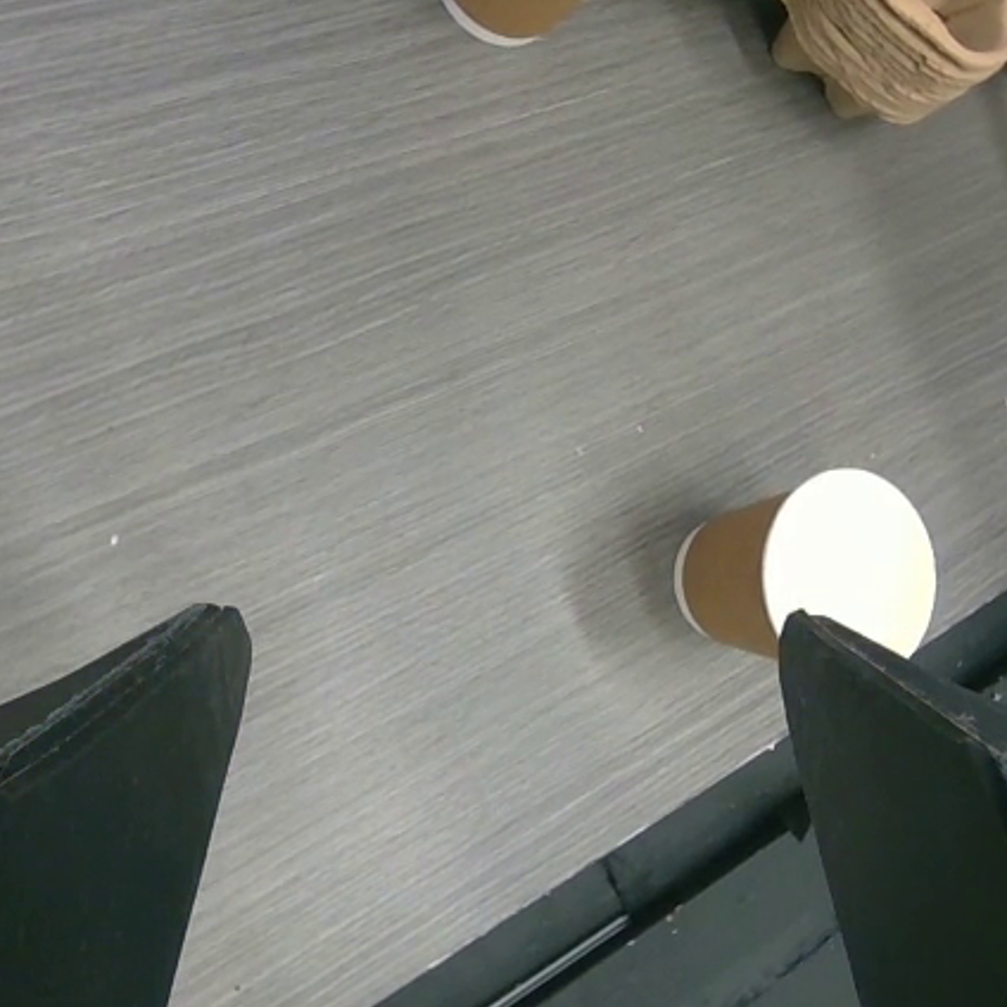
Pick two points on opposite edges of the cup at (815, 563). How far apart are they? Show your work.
True size ≈ 11.4 cm
Opposite edges: (675, 566), (934, 561)
Size in the image = √((934 - 675)² + (566 - 561)²) = 259 px
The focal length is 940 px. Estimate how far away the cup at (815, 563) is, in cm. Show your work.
Depth = focal length · true size / size in the image = 940 · 11.4 / 259 = 41.4 cm
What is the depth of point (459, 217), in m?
0.42
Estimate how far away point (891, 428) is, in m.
0.51
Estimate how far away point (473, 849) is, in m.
0.40
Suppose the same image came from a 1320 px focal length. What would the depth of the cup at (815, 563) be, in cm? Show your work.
Depth = focal length · true size / size in the image = 1320 · 11.4 / 259 = 58.1 cm
